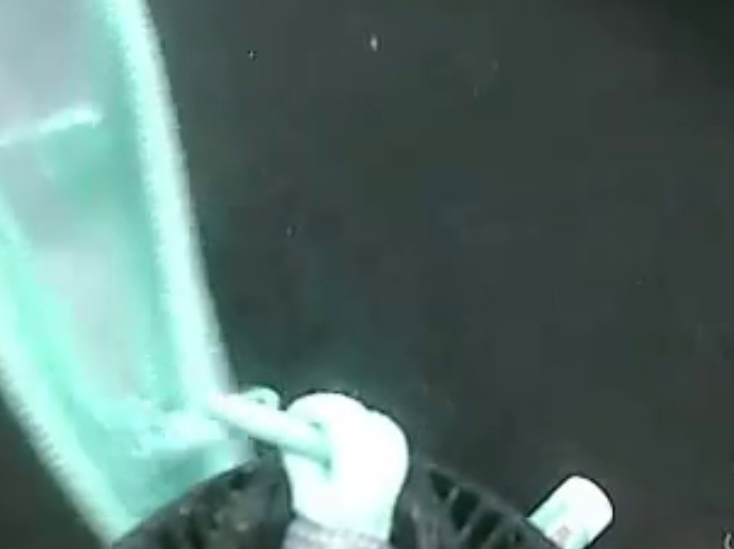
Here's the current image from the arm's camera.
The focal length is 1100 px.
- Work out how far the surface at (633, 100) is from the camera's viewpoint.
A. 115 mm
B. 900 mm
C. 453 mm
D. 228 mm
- C
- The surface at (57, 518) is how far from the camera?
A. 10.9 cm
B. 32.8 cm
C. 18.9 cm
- B
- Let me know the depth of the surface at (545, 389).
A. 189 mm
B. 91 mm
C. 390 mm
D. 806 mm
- C
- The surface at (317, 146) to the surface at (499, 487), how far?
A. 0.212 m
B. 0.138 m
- B
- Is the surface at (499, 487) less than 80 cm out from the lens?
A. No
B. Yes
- B
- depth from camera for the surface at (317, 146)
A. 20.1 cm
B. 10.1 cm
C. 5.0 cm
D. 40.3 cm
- D
